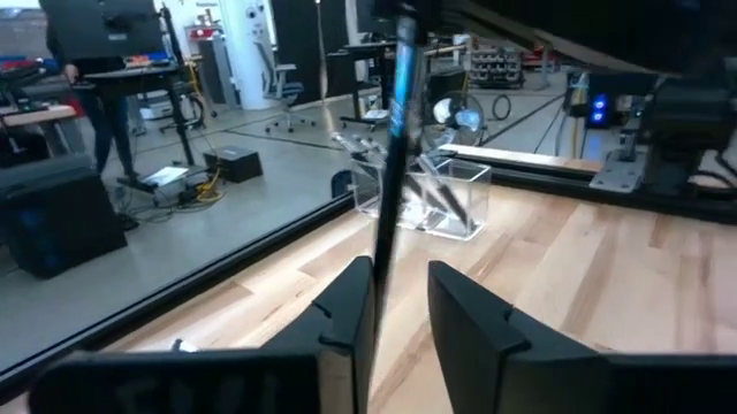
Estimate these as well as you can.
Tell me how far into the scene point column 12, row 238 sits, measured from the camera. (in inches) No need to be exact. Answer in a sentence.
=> The camera is separated from point column 12, row 238 by 77 in.
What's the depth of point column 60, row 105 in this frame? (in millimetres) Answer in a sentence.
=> Looking through the camera, point column 60, row 105 is about 2339 mm away.
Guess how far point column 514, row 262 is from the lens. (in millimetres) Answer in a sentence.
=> Seen from the camera, point column 514, row 262 lies at a depth of 398 mm.
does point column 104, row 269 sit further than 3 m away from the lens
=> no
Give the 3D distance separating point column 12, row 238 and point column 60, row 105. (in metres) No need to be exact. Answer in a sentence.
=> Measured point to point, point column 12, row 238 and point column 60, row 105 are 0.91 m apart.
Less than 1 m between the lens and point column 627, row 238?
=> yes
